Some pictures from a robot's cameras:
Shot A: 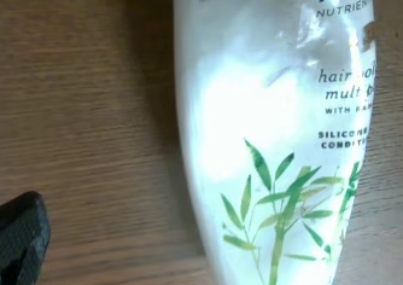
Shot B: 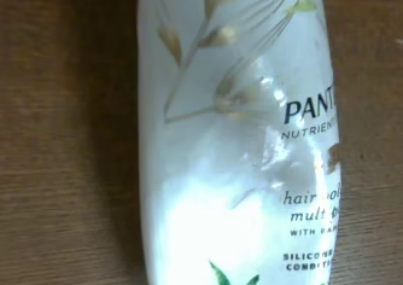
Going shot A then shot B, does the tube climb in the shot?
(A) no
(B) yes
(A) no
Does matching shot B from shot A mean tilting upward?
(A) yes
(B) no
(A) yes
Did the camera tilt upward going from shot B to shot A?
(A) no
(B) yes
(A) no
